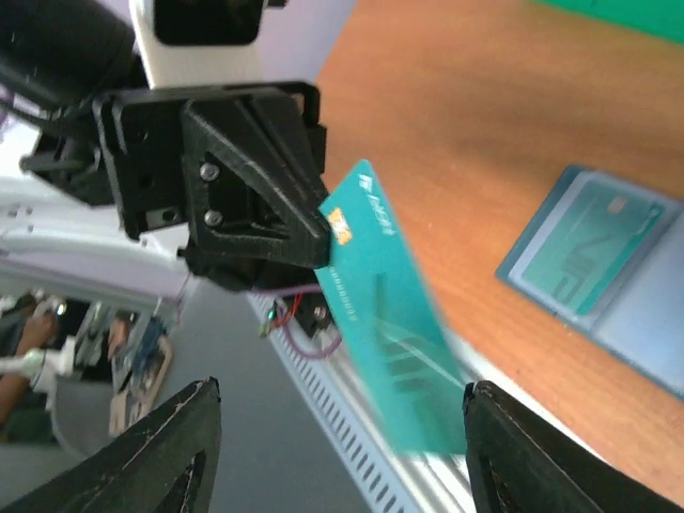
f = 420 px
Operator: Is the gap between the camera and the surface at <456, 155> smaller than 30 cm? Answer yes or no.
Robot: no
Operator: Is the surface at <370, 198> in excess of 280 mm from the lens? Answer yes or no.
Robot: no
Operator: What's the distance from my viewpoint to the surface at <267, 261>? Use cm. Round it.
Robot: roughly 47 cm
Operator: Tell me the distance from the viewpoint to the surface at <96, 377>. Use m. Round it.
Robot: roughly 1.24 m
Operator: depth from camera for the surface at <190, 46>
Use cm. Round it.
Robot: roughly 16 cm
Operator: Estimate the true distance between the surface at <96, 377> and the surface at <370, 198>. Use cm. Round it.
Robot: roughly 139 cm
